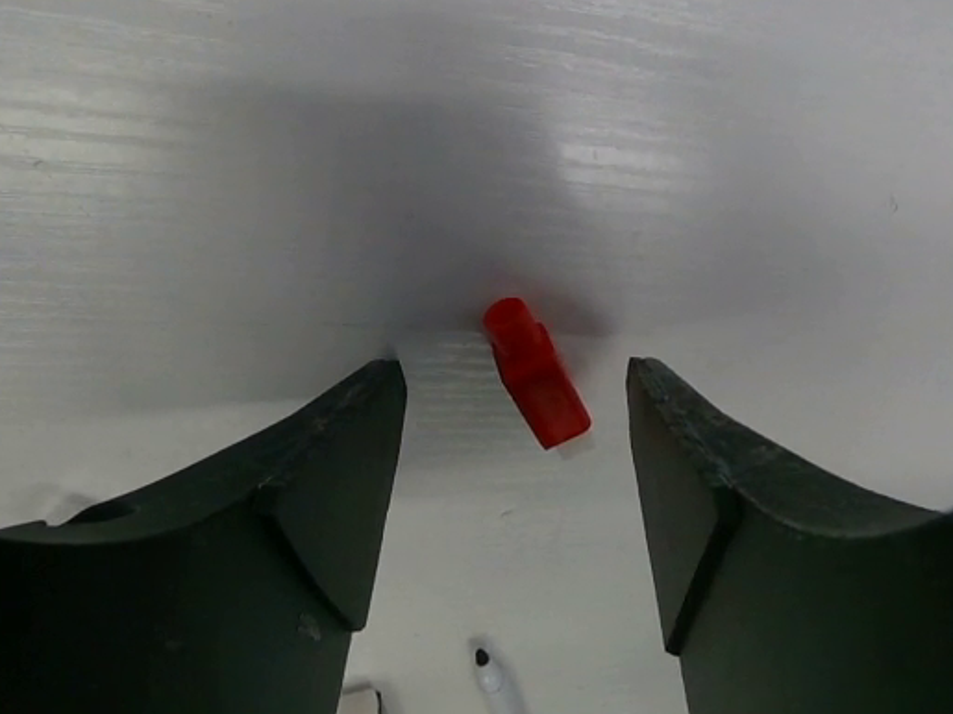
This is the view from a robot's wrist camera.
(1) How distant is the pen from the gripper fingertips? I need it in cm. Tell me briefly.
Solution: The gap from the gripper tips to the pen is around 12.7 cm.
